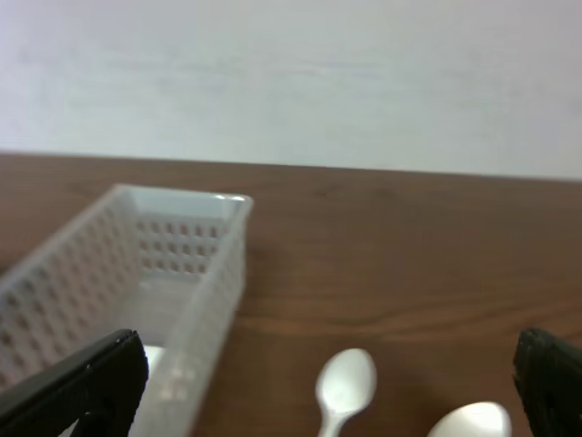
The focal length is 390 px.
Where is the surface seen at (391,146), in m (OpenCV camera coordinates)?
(0.156, -0.112, 0.600)

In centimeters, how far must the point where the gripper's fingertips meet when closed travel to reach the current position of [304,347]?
22.9

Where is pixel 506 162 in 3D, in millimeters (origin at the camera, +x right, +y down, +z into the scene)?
(342, -89, 596)

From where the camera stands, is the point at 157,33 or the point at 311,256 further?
the point at 157,33

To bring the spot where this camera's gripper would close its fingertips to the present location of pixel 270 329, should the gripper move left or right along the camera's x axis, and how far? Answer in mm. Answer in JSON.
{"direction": "left", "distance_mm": 23}

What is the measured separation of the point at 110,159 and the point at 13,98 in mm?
156

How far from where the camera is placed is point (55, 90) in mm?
602

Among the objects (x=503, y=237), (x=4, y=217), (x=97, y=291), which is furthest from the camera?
(x=4, y=217)

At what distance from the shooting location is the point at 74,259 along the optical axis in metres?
0.312

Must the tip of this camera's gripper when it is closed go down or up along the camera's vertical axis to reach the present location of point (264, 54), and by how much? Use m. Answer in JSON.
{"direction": "up", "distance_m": 0.262}

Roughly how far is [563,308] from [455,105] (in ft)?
1.078

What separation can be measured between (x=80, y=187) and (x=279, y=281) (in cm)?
34.2

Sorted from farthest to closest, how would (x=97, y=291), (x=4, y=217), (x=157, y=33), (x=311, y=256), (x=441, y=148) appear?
1. (x=441, y=148)
2. (x=157, y=33)
3. (x=4, y=217)
4. (x=311, y=256)
5. (x=97, y=291)

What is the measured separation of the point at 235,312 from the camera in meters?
0.348

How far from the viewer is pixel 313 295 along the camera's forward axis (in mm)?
367

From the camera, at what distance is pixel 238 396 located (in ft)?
0.908

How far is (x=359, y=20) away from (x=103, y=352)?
1.749 feet

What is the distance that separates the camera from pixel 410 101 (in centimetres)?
56.2

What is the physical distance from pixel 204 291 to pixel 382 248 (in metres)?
0.241

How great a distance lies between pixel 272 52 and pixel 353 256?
31.1 cm

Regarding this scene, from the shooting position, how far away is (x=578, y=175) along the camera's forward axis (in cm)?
59.6

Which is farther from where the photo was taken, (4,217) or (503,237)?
(4,217)

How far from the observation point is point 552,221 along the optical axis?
488 mm

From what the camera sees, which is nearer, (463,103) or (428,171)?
(463,103)

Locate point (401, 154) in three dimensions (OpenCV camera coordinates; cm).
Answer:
(17.5, -10.0, 60.5)

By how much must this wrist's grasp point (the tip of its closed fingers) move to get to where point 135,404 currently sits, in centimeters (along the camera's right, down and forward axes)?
(-4.6, 1.1, 0.5)

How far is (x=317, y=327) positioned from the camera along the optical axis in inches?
13.11
